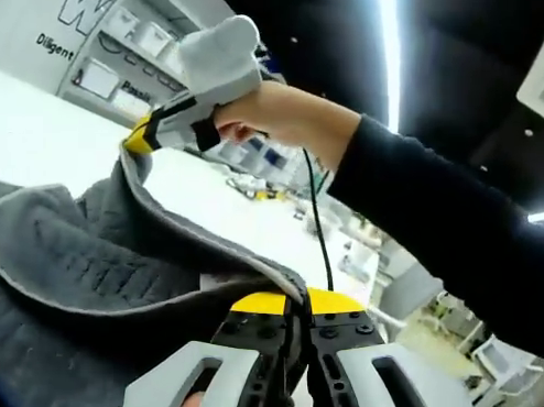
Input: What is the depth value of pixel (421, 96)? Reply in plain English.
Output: The distance from the camera to pixel (421, 96) is 264.5 cm.
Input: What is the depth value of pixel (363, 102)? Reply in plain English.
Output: The distance from the camera to pixel (363, 102) is 376.3 cm.
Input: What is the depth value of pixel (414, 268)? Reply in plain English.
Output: The distance from the camera to pixel (414, 268) is 96.8 cm.
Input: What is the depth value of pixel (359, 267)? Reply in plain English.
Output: The distance from the camera to pixel (359, 267) is 71.5 cm.
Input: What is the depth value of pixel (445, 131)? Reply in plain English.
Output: The distance from the camera to pixel (445, 131) is 301.5 cm.
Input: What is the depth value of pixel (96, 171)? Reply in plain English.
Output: The distance from the camera to pixel (96, 171) is 36.5 cm.
